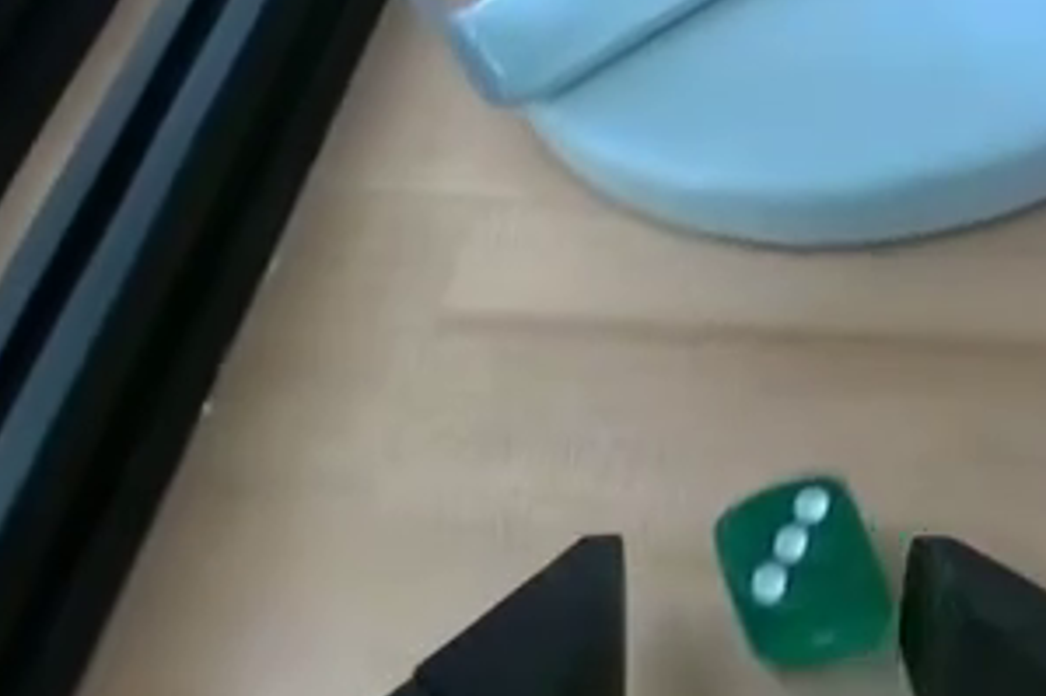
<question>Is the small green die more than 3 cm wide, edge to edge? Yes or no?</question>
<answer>no</answer>
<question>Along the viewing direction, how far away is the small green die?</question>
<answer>11.0 cm</answer>
